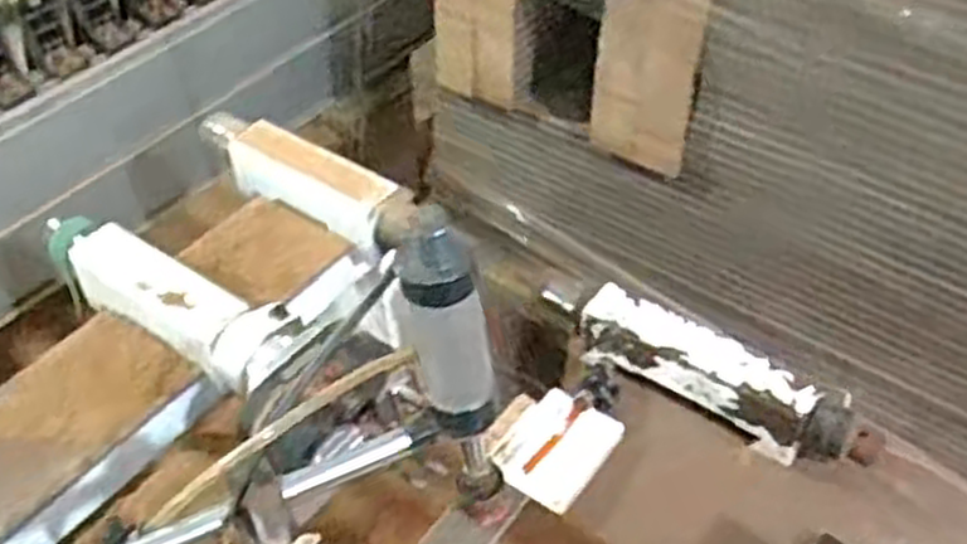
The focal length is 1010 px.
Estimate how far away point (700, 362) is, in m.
0.811
